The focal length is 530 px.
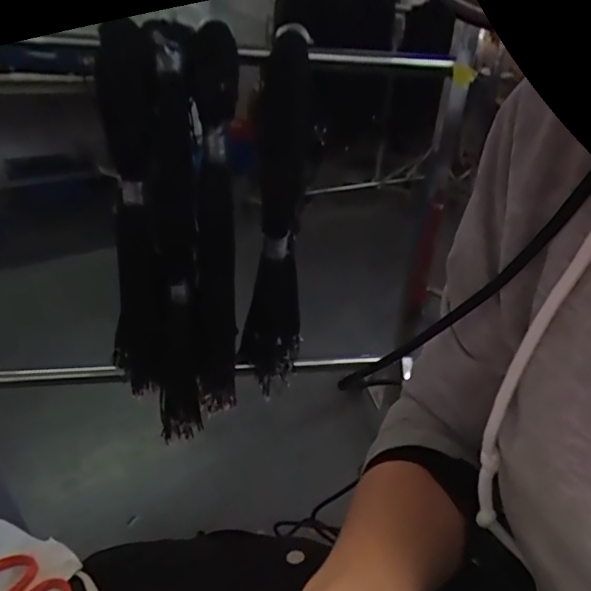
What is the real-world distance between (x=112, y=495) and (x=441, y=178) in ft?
3.827

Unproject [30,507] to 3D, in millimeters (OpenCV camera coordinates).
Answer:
(-655, 523, 1315)

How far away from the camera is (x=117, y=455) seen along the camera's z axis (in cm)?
144.3

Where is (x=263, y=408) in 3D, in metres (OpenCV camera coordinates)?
(-0.091, 0.317, 1.503)

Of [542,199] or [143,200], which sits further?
[143,200]

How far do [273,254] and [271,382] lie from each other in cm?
34.4

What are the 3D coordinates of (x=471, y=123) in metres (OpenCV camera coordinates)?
(0.402, -0.394, 1.221)

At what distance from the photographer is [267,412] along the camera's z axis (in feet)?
4.949

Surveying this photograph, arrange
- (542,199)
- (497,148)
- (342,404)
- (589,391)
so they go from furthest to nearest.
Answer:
1. (342,404)
2. (497,148)
3. (542,199)
4. (589,391)

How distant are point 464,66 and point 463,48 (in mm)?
34

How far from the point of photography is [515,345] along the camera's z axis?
0.261 m

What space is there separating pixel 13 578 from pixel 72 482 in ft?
3.756

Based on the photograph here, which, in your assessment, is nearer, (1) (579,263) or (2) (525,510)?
(1) (579,263)

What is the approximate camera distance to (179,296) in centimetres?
115.4

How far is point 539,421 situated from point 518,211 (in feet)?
0.300

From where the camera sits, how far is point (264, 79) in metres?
1.063

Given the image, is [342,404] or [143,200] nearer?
[143,200]

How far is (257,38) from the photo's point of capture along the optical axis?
105.3cm

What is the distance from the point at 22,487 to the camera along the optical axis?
1.318 meters

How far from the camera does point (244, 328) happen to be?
1246 millimetres

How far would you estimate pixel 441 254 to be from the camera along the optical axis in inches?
51.67

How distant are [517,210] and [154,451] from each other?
1.410 metres

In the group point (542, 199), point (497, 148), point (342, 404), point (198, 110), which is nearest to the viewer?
point (542, 199)
